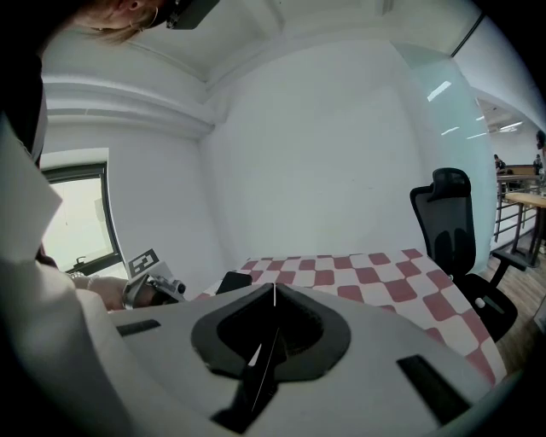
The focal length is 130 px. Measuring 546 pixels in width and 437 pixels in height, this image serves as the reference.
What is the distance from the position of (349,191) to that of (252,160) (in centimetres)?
91.1

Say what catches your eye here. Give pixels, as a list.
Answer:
- window (77, 213)
- black office chair (452, 230)

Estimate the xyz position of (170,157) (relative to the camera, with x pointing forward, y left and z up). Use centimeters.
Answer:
(112.0, 114.1, 67.9)

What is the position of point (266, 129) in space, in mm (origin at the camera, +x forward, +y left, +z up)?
(1056, 64, 832)

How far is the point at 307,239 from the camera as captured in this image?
1.149m

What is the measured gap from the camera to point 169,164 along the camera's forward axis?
111.7 cm

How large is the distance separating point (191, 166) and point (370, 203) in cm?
190.5

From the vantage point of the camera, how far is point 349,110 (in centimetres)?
75.2

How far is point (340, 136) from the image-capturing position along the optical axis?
0.840m

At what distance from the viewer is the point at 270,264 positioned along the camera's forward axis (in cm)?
57.9

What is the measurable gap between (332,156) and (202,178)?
1.493m

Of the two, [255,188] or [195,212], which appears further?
[195,212]

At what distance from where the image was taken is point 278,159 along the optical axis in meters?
1.085

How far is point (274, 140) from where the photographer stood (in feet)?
3.466

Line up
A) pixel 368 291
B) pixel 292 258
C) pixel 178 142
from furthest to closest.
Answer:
pixel 178 142 > pixel 292 258 > pixel 368 291

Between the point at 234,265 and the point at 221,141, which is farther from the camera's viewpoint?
the point at 234,265

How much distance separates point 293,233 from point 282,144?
810 millimetres

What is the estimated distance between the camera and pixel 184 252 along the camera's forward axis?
47.80 inches
